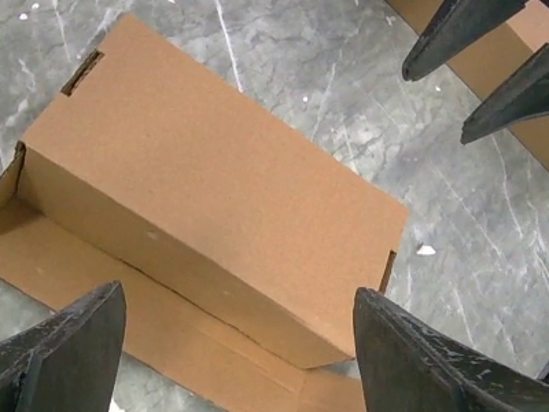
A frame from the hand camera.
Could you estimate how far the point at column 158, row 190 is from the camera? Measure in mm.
232

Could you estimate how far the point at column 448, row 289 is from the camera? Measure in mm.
369

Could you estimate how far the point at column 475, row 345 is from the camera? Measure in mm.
362

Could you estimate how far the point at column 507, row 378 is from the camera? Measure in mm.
86

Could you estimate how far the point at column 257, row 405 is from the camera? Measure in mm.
263

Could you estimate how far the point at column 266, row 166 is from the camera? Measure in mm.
265

